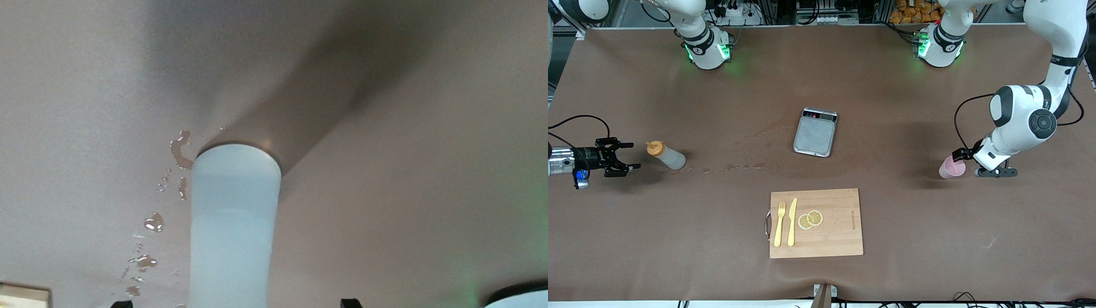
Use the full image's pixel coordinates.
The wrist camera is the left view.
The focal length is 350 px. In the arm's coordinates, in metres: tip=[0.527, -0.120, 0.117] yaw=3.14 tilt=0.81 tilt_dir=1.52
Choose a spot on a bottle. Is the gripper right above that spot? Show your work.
Bottle: at (230, 266)
Spot straight below the gripper: (251, 118)
Error right in the image ≈ -0.009 m
Error up in the image ≈ -0.034 m
Image right, in the arm's axes = (cos(yaw), sin(yaw)) = (cos(3.14), sin(3.14)) = (-1.000, 0.002)
Image up, in the arm's axes = (-sin(yaw), cos(yaw)) = (-0.002, -1.000)
Move = error right × image right + error up × image up = -0.009 × (-1.000, 0.002) + (-0.034) × (-0.002, -1.000) = (0.009, 0.034) m
New position = tip + move = (0.527, -0.120) + (0.009, 0.034) = (0.536, -0.086) m
Distance to move = √(0.009² + 0.034²) = 0.035 m
Lined up (within 0.02 m)? 0.035 ≥ 0.02, so no
